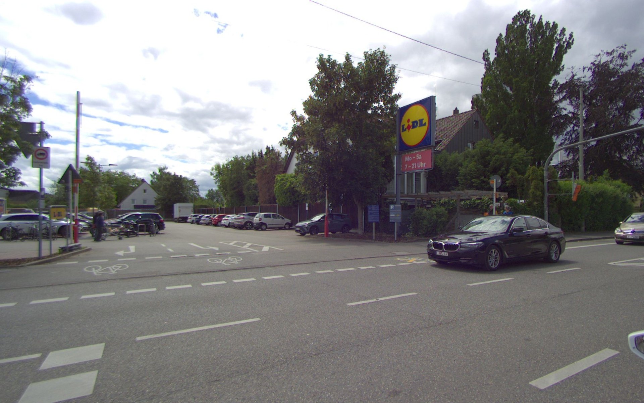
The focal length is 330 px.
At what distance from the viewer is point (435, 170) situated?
28.4 metres

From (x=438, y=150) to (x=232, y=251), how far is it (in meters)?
24.8

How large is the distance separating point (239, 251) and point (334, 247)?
139 inches

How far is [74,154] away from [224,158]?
114 feet

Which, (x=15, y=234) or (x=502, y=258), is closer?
(x=502, y=258)

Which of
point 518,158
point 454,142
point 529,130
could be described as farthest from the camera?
point 529,130

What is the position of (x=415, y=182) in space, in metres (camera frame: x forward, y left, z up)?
(31.73, -8.69, 1.93)

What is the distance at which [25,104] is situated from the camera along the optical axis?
9.30 meters

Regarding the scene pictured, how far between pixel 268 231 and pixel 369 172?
426 inches

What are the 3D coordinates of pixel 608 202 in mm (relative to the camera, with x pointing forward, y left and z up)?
(25816, -22212, 133)

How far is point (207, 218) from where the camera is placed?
4505 cm

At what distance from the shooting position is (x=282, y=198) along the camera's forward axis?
33.1 meters

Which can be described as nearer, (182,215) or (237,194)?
(237,194)

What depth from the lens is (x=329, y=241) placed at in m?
15.3

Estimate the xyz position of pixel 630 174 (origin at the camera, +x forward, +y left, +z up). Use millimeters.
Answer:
(35871, -33214, 3085)

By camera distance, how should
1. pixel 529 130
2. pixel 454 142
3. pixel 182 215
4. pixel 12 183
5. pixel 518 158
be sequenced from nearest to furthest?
pixel 12 183 → pixel 518 158 → pixel 454 142 → pixel 529 130 → pixel 182 215

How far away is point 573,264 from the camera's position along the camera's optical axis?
901 centimetres

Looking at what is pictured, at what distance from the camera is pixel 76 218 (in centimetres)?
1350

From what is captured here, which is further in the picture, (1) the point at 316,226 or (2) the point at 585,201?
(2) the point at 585,201

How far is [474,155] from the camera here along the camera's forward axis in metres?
24.5

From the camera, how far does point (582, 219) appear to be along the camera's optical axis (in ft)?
78.9

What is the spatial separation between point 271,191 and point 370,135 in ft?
73.5

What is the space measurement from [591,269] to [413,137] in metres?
11.0
